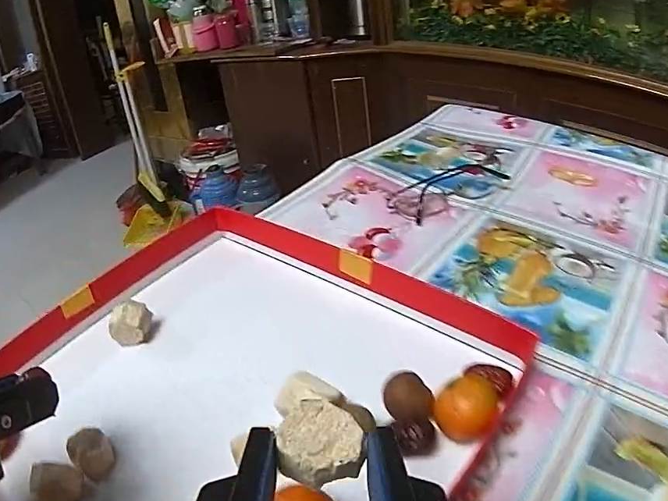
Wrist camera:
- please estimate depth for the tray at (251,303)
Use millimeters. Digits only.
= 308
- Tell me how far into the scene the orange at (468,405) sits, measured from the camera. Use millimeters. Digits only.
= 205
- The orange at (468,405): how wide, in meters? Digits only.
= 0.031
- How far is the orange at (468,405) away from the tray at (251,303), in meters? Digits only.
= 0.158
